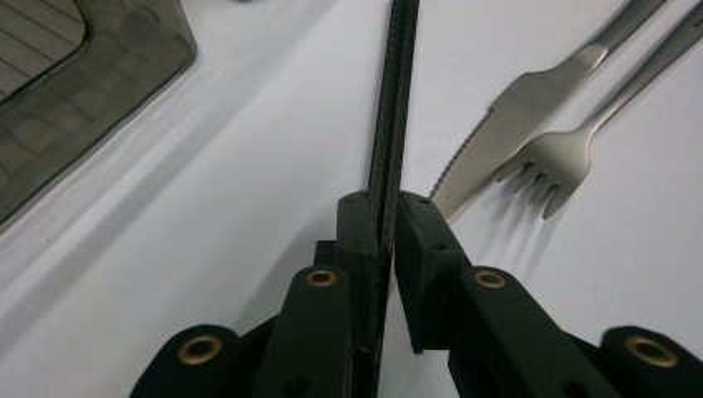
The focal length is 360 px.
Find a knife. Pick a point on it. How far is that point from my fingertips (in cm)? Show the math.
Where the fingertips would meet: at (382, 223), depth ≈ 11.4 cm
Knife: at (541, 90), depth ≈ 15.1 cm
Forward = object depth - fingertip depth = 15.1 - 11.4 = 3.7 cm
Right of the fingertips ≈ 7.0 cm
Down from the fingertips ≈ -5.4 cm
Distance = sqrt(forward^2 + right^2 + down^2) = sqrt(3.7^2 + 7.0^2 + (-5.4)^2) = 9.6 cm
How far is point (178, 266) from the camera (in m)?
0.116
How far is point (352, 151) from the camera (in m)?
0.136
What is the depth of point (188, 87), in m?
0.145
